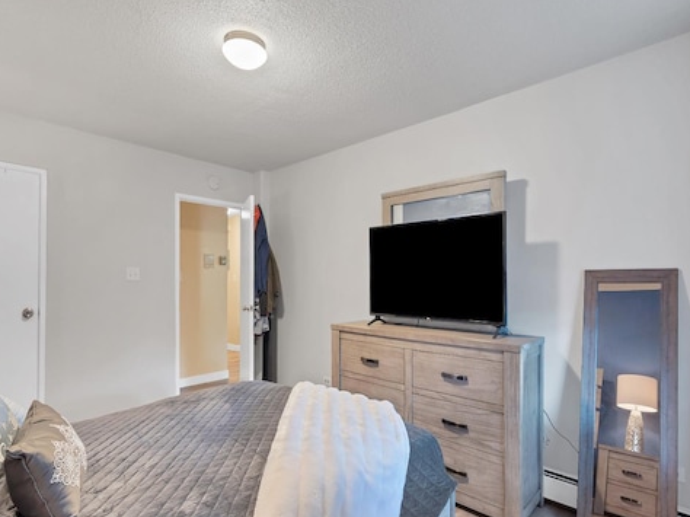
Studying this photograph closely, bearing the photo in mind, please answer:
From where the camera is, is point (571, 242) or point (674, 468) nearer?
point (674, 468)

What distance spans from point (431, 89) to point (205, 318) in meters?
3.72

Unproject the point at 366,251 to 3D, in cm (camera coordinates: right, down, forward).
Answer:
(19, -5, 330)

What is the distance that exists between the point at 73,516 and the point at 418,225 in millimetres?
2200

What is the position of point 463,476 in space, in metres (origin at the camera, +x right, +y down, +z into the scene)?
(0.65, 1.20, 1.99)

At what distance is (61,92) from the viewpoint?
2.62m

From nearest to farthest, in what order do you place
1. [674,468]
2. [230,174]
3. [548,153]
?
[674,468], [548,153], [230,174]

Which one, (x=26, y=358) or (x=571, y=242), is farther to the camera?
(x=26, y=358)

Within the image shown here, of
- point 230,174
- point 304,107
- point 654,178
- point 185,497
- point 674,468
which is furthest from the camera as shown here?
point 230,174

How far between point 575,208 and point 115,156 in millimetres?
3542

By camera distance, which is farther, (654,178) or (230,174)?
(230,174)

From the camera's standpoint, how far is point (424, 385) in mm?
2179

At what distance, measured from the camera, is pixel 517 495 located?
178 centimetres

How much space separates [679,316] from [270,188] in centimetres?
362

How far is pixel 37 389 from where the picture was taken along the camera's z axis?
9.64 feet

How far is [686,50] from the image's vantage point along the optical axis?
1.86 metres

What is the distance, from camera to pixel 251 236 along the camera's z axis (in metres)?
3.54

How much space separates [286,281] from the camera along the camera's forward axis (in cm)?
404

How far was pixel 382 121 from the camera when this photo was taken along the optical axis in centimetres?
296

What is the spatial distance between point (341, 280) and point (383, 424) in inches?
89.1

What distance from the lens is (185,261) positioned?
4712mm

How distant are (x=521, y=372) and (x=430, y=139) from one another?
5.91 ft

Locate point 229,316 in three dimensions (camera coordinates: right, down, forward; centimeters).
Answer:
(-164, 86, 558)
